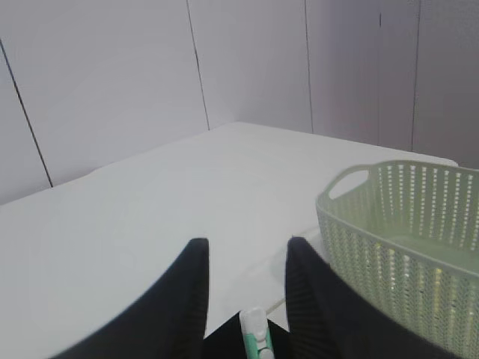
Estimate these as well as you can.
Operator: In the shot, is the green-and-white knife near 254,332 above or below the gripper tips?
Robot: below
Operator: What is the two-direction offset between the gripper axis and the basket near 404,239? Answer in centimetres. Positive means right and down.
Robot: 18.6, 16.0
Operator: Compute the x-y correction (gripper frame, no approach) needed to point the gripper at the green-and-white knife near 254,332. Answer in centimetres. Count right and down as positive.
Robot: 0.5, 8.5
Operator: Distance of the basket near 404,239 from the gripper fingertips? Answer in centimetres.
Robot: 36.5
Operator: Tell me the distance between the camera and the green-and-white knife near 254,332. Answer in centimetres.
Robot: 20.3
